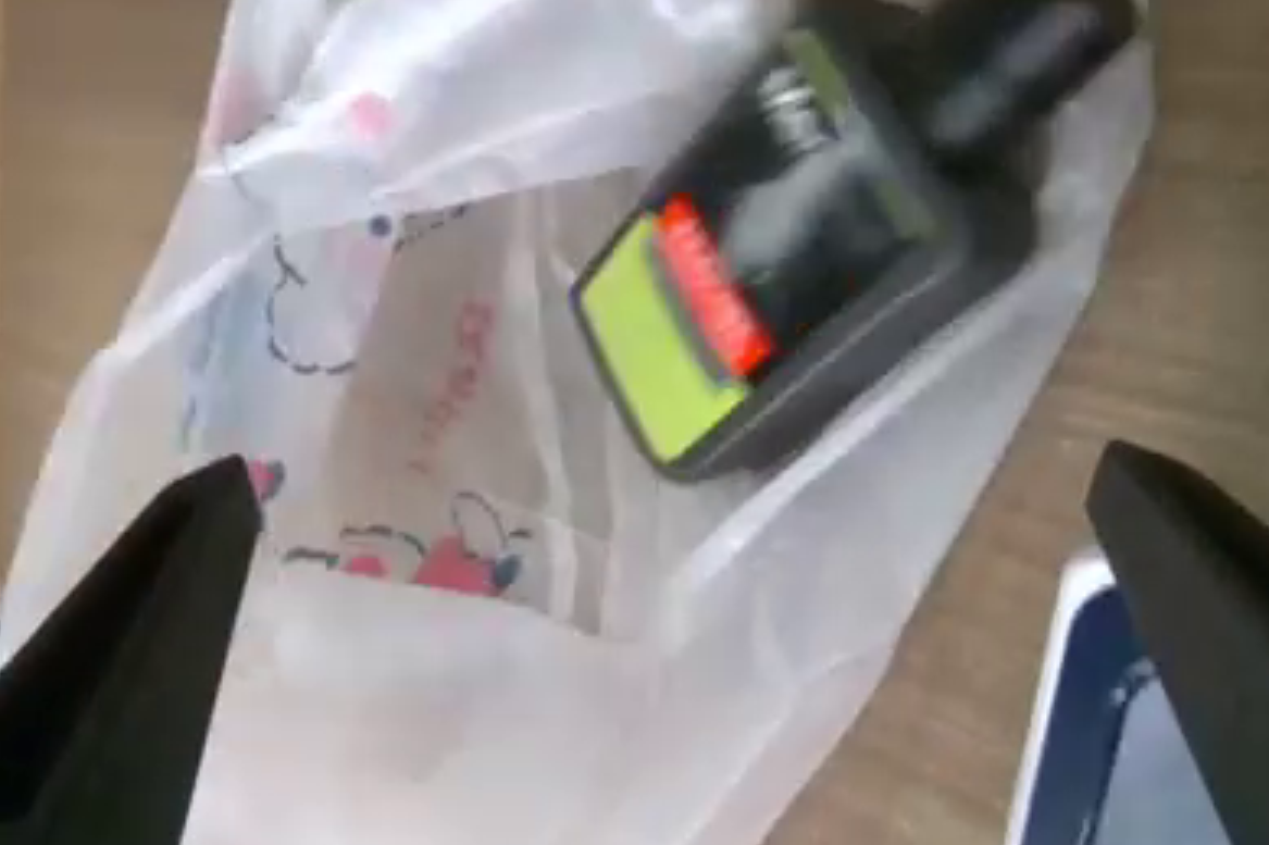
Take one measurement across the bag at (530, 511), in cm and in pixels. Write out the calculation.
Real size ≈ 21.1 cm
Edge pixels: (113, 344), (888, 655)
Size in pixels = √((888 − 113)² + (655 − 344)²) = 835 px
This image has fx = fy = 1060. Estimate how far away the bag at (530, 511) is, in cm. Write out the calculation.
Depth = focal length × real size / size in pixels = 1060 × 21.1 / 835 = 26.8 cm
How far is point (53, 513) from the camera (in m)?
0.277
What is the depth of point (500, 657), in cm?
26.3
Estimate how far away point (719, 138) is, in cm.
22.9
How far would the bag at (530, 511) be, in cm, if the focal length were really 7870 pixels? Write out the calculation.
Depth = focal length × real size / size in pixels = 7870 × 21.1 / 835 = 198.9 cm
